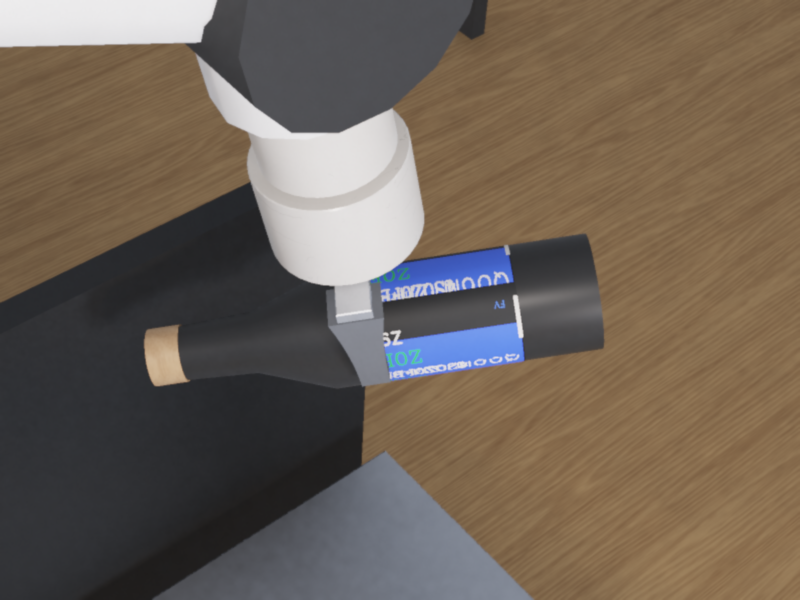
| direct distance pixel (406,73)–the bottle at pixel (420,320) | 18cm |
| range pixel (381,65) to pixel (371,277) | 14cm |
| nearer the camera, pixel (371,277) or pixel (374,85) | Pixel (374,85) |
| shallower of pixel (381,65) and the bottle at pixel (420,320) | Pixel (381,65) |
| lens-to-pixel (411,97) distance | 229cm |
